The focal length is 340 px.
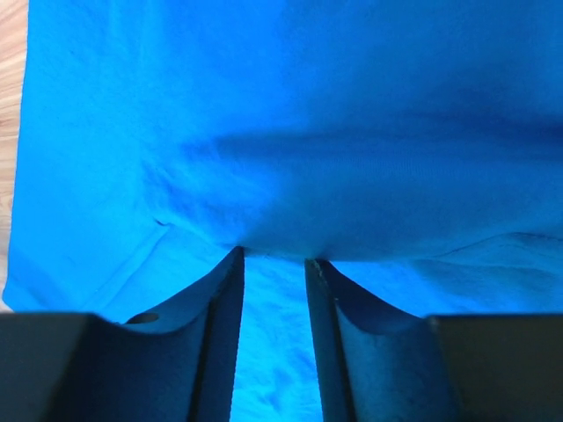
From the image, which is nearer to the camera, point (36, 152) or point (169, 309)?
point (169, 309)

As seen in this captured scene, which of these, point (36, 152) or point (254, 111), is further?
point (36, 152)

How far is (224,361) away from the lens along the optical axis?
86 millimetres

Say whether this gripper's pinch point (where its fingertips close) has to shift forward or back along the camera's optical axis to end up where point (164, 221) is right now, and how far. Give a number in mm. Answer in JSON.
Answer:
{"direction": "forward", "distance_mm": 40}

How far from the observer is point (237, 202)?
0.502ft

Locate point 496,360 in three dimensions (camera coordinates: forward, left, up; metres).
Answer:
(0.030, -0.020, -0.014)

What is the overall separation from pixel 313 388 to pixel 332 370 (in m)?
0.185

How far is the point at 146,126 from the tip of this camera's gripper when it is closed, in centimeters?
8.2

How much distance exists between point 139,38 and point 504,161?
129 mm

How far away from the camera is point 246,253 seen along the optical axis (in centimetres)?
17.3

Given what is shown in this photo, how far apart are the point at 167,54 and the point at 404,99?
8.4cm

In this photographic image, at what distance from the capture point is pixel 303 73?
4.20 inches

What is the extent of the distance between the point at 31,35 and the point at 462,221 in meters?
0.192

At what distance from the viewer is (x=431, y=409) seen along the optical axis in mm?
34

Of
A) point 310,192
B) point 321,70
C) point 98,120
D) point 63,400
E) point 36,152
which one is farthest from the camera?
point 36,152

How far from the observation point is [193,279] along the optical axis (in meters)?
0.219

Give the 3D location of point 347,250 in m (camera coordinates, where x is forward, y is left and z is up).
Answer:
(0.140, -0.029, -0.017)

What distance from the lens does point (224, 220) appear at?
0.531 feet

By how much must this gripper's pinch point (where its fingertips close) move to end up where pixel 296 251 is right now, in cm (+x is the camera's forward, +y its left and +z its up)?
(0.7, -0.9, 0.1)

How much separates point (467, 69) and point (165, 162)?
0.128 m

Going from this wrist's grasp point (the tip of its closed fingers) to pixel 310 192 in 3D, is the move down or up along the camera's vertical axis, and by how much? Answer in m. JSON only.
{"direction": "up", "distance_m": 0.027}

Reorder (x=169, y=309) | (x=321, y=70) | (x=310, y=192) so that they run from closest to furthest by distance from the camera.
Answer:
(x=169, y=309) < (x=321, y=70) < (x=310, y=192)

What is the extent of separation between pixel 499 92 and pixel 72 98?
0.177 meters

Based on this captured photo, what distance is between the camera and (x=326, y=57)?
10.1cm

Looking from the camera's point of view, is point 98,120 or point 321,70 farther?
point 98,120

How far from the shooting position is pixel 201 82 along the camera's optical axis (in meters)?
0.124

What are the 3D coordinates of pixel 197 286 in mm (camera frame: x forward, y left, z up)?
(99, 23, -22)
